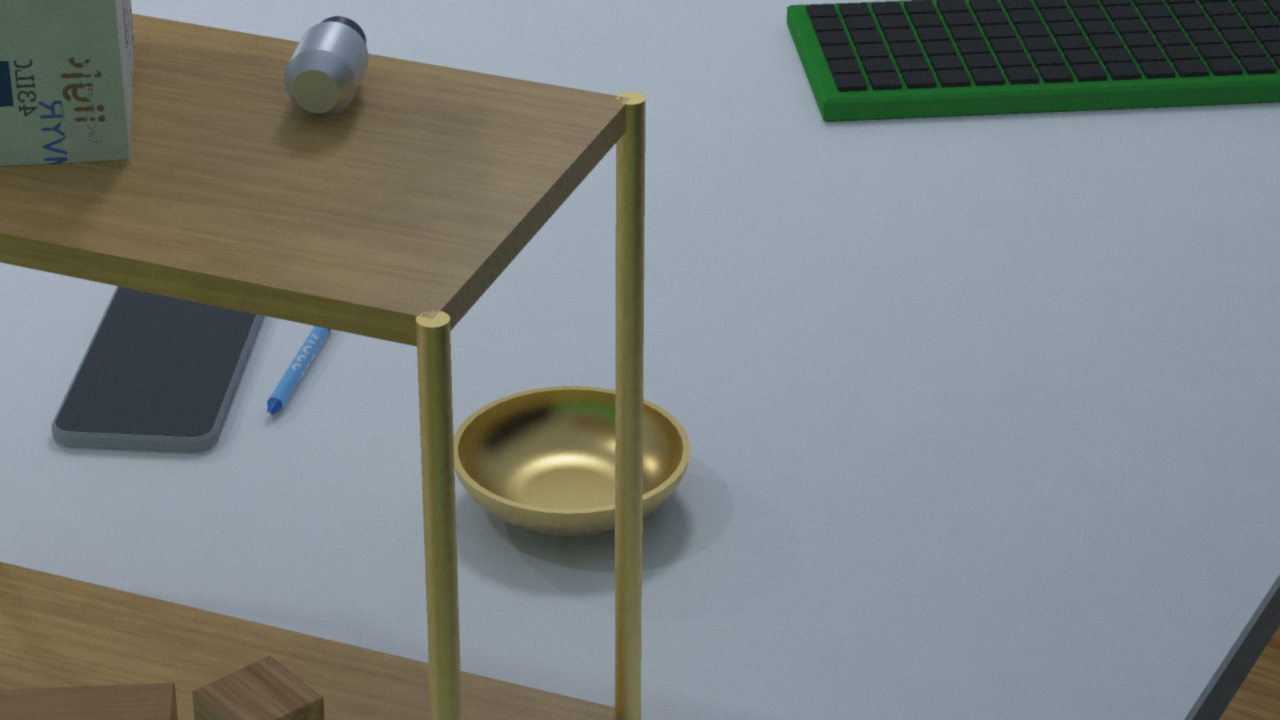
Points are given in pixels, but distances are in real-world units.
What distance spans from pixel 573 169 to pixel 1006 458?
1.339ft

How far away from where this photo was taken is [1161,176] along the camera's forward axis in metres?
1.548

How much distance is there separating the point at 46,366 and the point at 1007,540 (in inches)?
17.87

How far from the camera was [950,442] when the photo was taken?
132.0cm

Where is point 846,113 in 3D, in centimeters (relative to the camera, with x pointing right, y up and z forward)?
(11.2, 13.3, 159.9)

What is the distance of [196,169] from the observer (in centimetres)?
95.3

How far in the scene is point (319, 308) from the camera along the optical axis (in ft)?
2.898

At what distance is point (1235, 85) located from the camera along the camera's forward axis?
1.617 metres

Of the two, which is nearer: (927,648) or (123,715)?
(123,715)

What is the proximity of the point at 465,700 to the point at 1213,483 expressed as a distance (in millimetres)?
362

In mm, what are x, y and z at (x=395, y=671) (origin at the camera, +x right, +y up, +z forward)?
(-95, -121, 1153)

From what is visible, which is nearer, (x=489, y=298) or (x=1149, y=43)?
(x=489, y=298)

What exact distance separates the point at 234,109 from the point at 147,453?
35.1 centimetres

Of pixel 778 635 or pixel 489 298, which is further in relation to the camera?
pixel 489 298

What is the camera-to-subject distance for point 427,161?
959mm

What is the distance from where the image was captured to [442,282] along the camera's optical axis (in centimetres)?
88.9

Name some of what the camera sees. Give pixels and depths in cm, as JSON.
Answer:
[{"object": "phone", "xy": [157, 375], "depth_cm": 135.0}, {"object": "plug", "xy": [327, 66], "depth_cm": 97.3}]

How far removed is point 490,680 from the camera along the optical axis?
114.8cm
